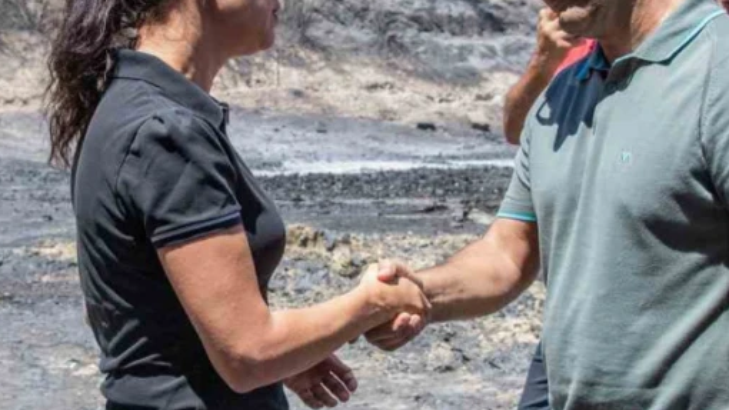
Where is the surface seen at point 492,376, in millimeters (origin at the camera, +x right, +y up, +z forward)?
(614, -821, 7742)

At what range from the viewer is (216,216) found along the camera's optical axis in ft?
7.55

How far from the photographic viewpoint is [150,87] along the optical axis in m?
2.41

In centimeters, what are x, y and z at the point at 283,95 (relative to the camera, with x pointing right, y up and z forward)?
(-116, 158, 2301)

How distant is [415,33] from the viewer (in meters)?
26.3

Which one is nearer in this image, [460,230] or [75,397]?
[75,397]

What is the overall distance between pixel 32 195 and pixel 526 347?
7422mm

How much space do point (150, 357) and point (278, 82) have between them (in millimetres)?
21327

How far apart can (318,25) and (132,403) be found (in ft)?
76.9

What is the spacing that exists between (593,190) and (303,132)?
18411 mm

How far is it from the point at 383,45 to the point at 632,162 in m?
23.4

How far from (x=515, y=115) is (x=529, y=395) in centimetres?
74

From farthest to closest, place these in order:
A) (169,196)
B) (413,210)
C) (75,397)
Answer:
(413,210) → (75,397) → (169,196)

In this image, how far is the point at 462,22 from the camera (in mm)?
27106

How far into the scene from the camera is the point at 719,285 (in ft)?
7.61

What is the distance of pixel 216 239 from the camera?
2.30 m

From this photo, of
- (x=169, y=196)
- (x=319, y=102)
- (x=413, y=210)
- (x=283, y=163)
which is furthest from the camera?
(x=319, y=102)

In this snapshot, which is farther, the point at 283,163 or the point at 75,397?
the point at 283,163

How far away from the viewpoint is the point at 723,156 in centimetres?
222

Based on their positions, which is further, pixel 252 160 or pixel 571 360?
pixel 252 160

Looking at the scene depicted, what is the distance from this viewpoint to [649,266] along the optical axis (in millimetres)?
2341

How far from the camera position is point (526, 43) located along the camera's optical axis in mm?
26878

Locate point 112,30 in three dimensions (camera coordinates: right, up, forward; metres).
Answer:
(-0.40, 0.27, 2.52)
